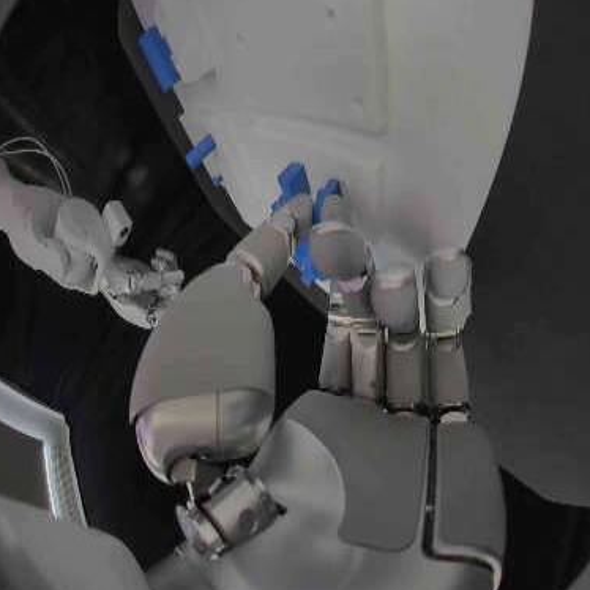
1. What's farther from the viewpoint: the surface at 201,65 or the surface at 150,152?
surface at 150,152
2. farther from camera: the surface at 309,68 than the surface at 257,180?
No
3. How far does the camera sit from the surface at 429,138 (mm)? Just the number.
66
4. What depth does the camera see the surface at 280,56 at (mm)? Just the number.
81
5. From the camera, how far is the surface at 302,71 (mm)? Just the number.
81
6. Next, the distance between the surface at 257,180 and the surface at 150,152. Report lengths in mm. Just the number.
913
